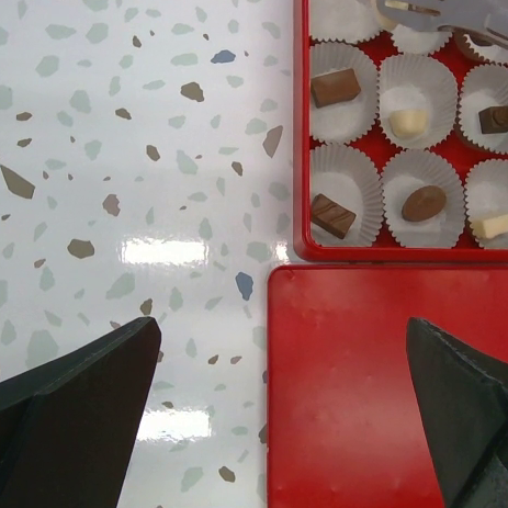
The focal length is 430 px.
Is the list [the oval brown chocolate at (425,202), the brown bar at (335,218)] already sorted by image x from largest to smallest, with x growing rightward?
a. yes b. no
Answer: a
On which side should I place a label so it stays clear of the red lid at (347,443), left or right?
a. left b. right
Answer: a
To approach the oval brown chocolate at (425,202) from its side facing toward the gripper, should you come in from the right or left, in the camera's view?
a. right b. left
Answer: b
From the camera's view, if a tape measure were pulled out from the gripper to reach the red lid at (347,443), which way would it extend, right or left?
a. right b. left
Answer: a
